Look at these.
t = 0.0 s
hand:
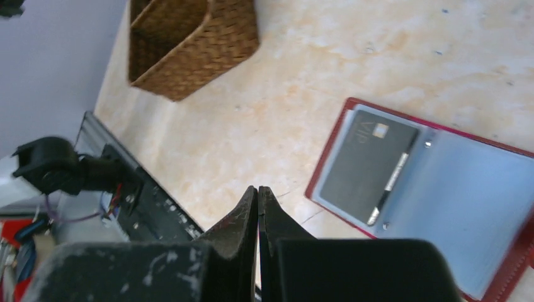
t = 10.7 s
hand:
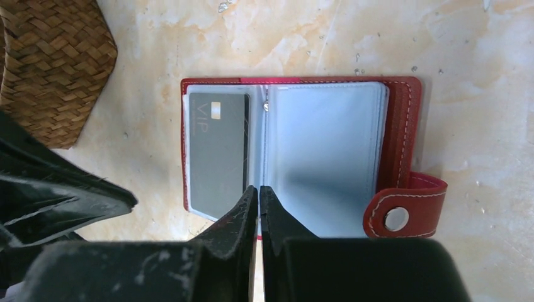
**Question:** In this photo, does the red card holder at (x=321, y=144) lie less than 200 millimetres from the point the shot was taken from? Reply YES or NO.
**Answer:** YES.

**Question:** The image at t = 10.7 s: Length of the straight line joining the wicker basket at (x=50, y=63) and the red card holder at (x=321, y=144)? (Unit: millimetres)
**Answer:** 243

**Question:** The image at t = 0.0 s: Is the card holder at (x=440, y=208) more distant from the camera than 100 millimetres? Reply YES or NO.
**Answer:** YES.

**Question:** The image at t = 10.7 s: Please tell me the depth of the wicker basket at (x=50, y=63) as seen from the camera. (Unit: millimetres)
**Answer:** 229

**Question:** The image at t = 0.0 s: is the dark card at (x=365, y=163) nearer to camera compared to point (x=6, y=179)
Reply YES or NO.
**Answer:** YES.

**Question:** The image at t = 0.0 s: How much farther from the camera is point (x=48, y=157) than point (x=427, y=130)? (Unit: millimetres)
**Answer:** 209

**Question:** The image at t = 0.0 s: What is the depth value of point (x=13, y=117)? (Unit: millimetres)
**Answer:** 631

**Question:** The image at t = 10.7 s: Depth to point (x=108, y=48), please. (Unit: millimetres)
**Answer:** 255

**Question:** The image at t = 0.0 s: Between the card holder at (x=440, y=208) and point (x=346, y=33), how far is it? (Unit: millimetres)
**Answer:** 180

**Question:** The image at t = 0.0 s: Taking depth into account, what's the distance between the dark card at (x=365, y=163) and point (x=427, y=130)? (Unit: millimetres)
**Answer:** 52

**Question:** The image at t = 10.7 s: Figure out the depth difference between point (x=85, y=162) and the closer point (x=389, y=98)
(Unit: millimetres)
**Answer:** 229

